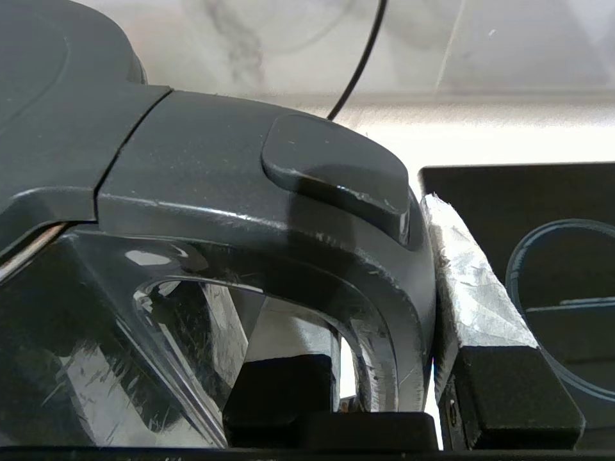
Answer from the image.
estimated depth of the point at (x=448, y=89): 46.6 cm
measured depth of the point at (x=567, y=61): 44.0 cm
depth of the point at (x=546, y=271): 41.2 cm
